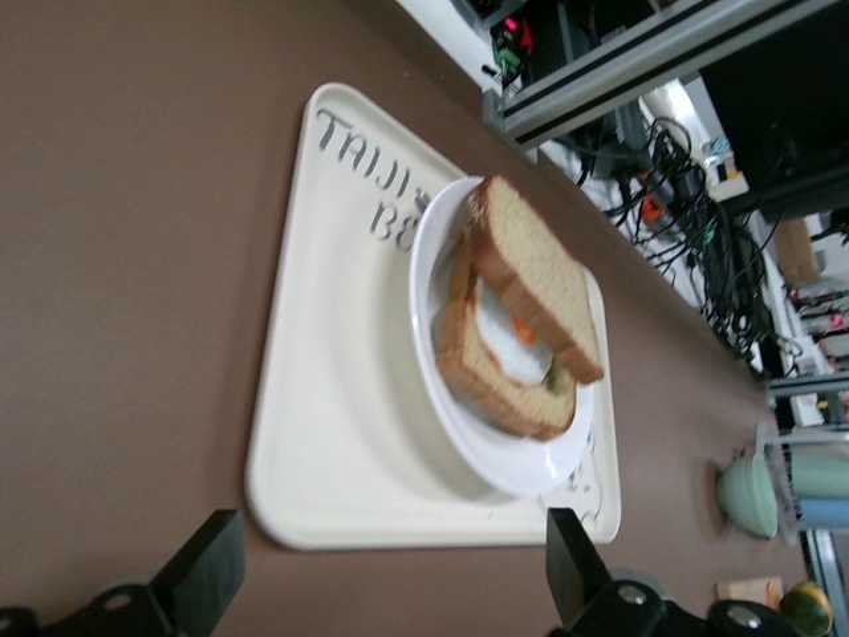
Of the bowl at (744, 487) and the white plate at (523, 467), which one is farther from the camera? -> the bowl
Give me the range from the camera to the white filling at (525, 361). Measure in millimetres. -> 355 millimetres
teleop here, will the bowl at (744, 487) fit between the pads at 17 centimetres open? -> yes
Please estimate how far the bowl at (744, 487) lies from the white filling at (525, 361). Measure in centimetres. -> 60.7 centimetres
